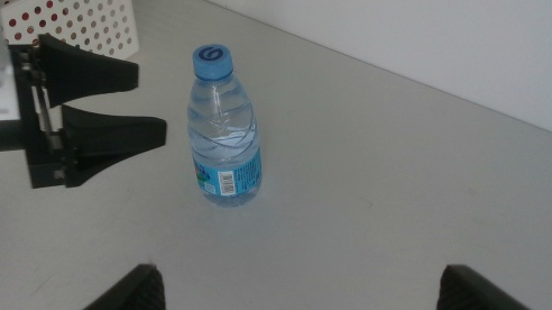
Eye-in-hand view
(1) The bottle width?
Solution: 6 cm
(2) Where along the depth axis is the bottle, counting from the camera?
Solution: 43 cm
